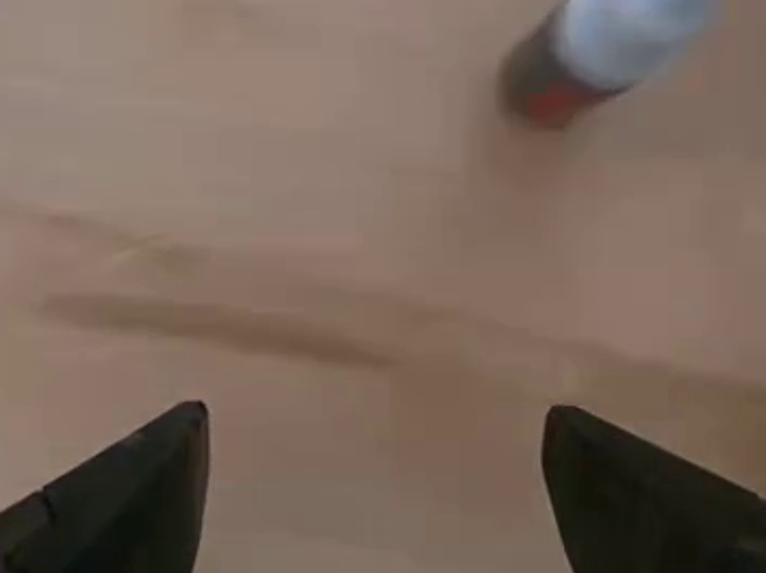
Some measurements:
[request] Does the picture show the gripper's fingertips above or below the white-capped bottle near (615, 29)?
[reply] below
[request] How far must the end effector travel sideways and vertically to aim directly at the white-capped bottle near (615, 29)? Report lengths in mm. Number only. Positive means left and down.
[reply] [-34, -58]
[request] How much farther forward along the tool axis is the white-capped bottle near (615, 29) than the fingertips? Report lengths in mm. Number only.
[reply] 17
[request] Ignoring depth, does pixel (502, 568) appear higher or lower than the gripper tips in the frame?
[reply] lower
